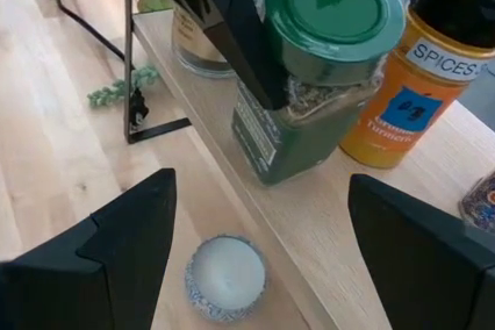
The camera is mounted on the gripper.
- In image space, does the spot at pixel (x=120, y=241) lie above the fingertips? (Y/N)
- N.
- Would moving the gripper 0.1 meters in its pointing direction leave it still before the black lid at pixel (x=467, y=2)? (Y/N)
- N
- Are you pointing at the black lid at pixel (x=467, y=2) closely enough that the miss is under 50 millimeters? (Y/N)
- N
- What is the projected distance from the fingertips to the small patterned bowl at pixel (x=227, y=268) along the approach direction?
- Approximately 13.0 centimeters.
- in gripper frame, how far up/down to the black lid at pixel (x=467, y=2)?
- In the end effector's frame, the vertical correction needed to align with the black lid at pixel (x=467, y=2) is 4.8 centimeters up.
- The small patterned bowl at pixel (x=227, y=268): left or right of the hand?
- For the small patterned bowl at pixel (x=227, y=268), it's left.
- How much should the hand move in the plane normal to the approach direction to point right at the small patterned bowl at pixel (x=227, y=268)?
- To center the small patterned bowl at pixel (x=227, y=268) on the tool axis, the gripper moves 1.3 centimeters left and 14.6 centimeters down.
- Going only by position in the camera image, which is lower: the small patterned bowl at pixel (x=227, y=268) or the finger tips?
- The small patterned bowl at pixel (x=227, y=268) is lower in the camera image.
